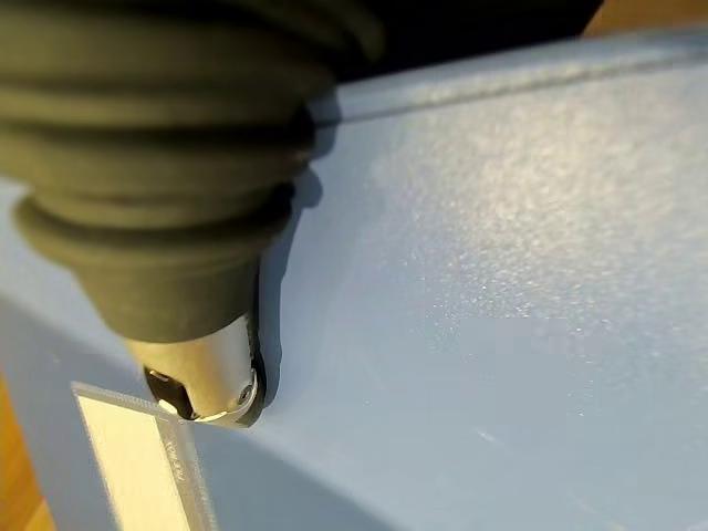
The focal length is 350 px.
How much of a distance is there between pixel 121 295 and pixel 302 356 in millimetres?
63

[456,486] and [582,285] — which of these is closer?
[582,285]

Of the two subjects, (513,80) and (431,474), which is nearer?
(513,80)

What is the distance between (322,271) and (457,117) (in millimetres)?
48

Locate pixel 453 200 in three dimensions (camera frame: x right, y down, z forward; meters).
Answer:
(0.023, -0.016, 0.068)

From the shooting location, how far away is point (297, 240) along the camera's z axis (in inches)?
3.44

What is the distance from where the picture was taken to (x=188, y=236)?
6.0 cm

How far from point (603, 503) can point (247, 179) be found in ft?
0.363

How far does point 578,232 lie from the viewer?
6.1 cm

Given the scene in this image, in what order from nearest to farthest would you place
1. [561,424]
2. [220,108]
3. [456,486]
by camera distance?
[220,108] → [561,424] → [456,486]

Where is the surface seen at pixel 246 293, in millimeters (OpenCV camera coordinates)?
(-21, 2, 80)

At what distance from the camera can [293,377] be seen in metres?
0.128

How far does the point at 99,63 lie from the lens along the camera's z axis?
51 mm

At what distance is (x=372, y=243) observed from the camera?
0.079m

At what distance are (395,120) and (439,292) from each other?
0.120 ft

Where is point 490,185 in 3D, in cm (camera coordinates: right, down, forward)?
(2.9, -1.8, 6.4)

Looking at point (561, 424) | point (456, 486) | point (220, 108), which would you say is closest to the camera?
point (220, 108)

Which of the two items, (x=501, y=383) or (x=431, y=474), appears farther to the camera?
(x=431, y=474)

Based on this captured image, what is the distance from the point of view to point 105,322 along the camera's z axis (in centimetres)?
7.5

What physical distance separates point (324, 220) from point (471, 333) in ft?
0.138

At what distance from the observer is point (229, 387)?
0.101 m

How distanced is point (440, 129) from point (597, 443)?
72 millimetres

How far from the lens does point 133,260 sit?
6.0 cm
